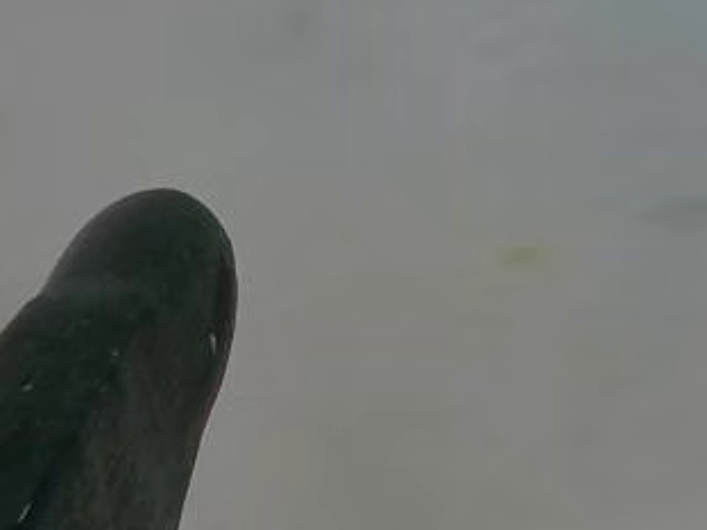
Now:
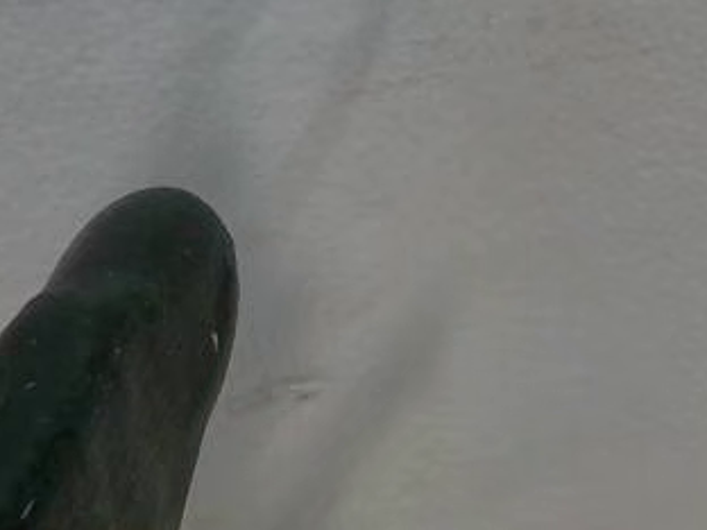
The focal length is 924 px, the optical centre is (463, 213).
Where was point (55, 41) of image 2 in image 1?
out of view
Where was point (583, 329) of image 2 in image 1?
out of view
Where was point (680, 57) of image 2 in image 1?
out of view
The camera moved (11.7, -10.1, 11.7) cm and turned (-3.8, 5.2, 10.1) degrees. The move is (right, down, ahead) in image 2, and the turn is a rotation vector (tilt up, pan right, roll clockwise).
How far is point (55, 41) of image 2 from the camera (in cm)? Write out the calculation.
In image 1: out of view, so can't triangulate
Depth ≈ 21.2 cm
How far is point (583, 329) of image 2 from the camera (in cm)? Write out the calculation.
In image 1: out of view, so can't triangulate
Depth ≈ 31.2 cm
